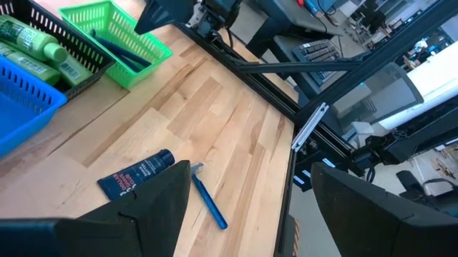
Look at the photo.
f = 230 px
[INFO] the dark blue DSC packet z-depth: 31.0 centimeters
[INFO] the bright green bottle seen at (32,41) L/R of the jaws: left
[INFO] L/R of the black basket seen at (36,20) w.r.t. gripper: left
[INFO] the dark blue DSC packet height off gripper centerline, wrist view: 11.7 centimeters down
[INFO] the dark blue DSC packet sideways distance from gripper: 16.0 centimeters left
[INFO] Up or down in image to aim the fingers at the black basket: up
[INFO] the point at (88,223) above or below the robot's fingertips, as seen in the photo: below
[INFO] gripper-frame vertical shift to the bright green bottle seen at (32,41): 6.2 centimeters up
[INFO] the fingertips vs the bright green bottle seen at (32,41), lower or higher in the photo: lower
